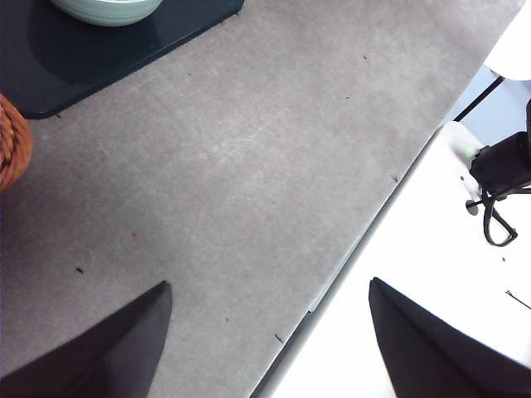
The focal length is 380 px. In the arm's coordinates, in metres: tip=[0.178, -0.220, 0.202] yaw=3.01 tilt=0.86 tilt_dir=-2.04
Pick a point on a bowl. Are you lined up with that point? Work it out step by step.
Bowl: at (104, 12)
Going straight down, the gripper lands at: (186, 338)
Gap right in the image ≈ -0.092 m
Gap up in the image ≈ 0.228 m
Image right, in the arm's axes = (cos(yaw), sin(yaw)) = (cos(3.01), sin(3.01)) = (-0.991, 0.131)
Image up, in the arm's axes = (-sin(yaw), cos(yaw)) = (-0.131, -0.991)
Move = gap right × image right + gap up × image up = -0.092 × (-0.991, 0.131) + 0.228 × (-0.131, -0.991) = (0.061, -0.238) m
Goal = tip + move = (0.178, -0.220) + (0.061, -0.238) = (0.239, -0.458) m
Distance to move = √(0.061² + (-0.238)²) = 0.246 m
Lined up (within 0.02 m)? 0.246 ≥ 0.02, so no
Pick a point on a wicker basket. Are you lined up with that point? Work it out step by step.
Wicker basket: at (15, 133)
Going straight down, the gripper lands at: (186, 338)
Gap right in the image ≈ -0.117 m
Gap up in the image ≈ 0.102 m
Image right, in the arm's axes = (cos(yaw), sin(yaw)) = (cos(3.01), sin(3.01)) = (-0.991, 0.131)
Image up, in the arm's axes = (-sin(yaw), cos(yaw)) = (-0.131, -0.991)
Move = gap right × image right + gap up × image up = -0.117 × (-0.991, 0.131) + 0.102 × (-0.131, -0.991) = (0.103, -0.116) m
Goal = tip + move = (0.178, -0.220) + (0.103, -0.116) = (0.281, -0.336) m
Distance to move = √(0.103² + (-0.116)²) = 0.155 m
Lined up (within 0.02 m)? 0.155 ≥ 0.02, so no
